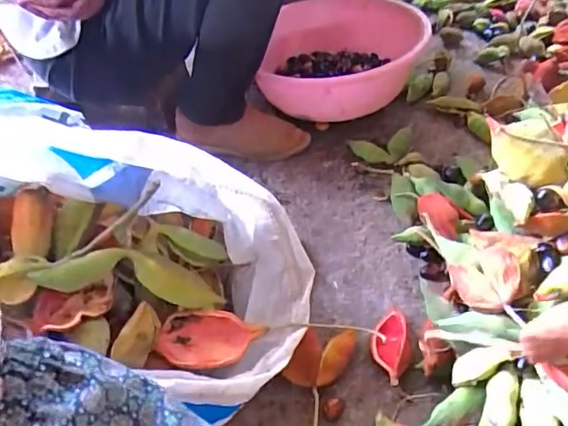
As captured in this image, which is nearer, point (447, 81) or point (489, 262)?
point (489, 262)

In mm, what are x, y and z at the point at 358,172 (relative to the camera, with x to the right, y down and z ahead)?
(121, -65, 788)

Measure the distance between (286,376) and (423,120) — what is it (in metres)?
0.510

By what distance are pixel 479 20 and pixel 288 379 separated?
84.8cm

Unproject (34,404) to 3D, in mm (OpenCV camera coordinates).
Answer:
(-85, 66, 182)

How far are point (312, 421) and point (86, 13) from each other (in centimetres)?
58.6

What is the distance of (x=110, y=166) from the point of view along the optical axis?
52.4 centimetres

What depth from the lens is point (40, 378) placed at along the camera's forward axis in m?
0.192

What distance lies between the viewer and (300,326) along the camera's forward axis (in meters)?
0.536

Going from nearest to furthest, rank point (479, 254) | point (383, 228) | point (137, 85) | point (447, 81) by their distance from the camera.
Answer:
point (479, 254) → point (383, 228) → point (137, 85) → point (447, 81)

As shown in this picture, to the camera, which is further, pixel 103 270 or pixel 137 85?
pixel 137 85

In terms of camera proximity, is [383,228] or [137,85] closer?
[383,228]

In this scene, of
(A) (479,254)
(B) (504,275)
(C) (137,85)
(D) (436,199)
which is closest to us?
(B) (504,275)

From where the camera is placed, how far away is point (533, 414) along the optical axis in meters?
0.432

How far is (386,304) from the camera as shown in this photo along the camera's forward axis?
0.635 meters

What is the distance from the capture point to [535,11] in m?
0.983

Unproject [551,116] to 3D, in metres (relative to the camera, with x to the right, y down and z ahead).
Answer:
(0.356, -0.127, 0.639)

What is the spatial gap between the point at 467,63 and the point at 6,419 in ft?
3.213

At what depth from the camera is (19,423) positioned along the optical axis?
0.174m

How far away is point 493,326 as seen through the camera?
18.47 inches

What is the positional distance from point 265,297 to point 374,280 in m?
0.168

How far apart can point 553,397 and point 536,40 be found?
758 mm

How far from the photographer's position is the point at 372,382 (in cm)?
56.9
